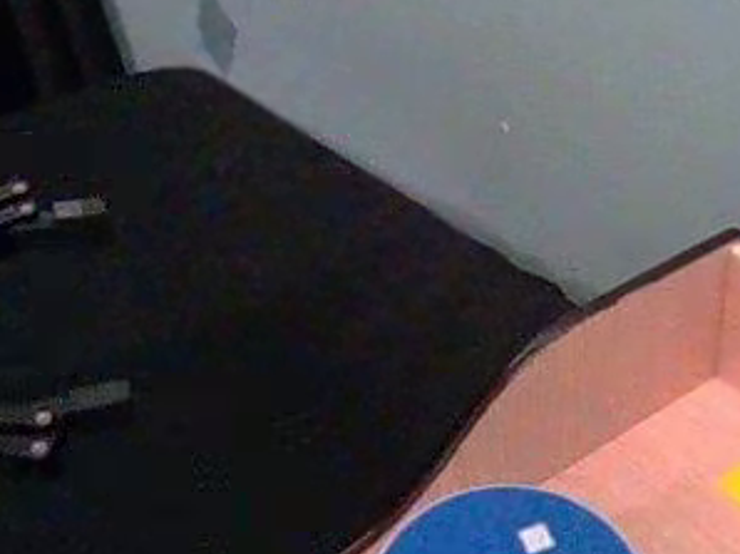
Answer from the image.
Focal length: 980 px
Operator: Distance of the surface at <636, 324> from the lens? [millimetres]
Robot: 286 mm or so.
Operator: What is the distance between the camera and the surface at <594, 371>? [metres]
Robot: Estimated at 0.286 m.
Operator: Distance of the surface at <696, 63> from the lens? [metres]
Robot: Somewhere near 0.379 m.
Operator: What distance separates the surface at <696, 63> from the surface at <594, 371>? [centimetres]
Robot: Approximately 15.8 cm.
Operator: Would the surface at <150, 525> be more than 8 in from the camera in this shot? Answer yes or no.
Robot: Yes.
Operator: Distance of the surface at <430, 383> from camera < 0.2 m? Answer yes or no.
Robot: No.
